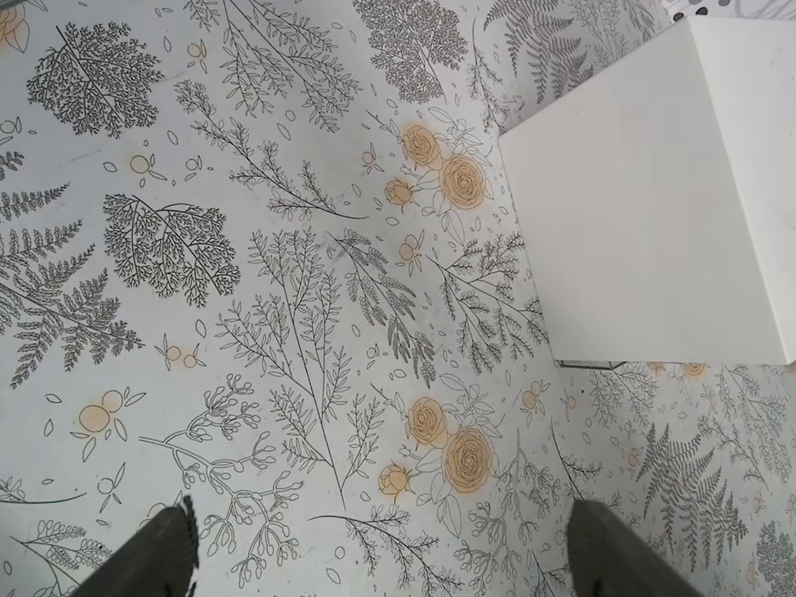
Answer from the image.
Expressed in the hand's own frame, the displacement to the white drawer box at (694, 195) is 16.7 centimetres to the right, 1.6 centimetres up and 16.0 centimetres forward.
